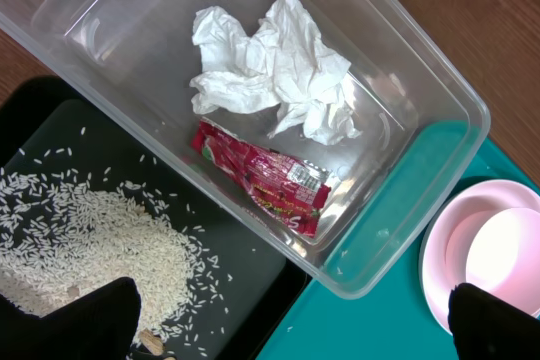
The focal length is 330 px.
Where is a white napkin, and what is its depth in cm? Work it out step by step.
Position in the image: (269, 69)
Endpoints: (203, 72), (346, 72)
Apparent span = 346 − 203 = 143 px
Real span ≈ 11.9 cm
Distance from the camera = focal length × real span / apparent span = 330 × 11.9 / 143 = 27.5 cm
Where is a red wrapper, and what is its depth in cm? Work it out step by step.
Position in the image: (282, 181)
Endpoints: (192, 142), (322, 207)
Apparent span = √((322 − 192)² + (207 − 142)²) = 145 px
Real span ≈ 13.1 cm
Distance from the camera = focal length × real span / apparent span = 330 × 13.1 / 145 = 29.8 cm
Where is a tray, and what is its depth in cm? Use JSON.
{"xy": [380, 326], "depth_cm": 35.5}
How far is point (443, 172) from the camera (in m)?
0.260
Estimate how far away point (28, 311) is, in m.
0.277
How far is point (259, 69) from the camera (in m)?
0.261
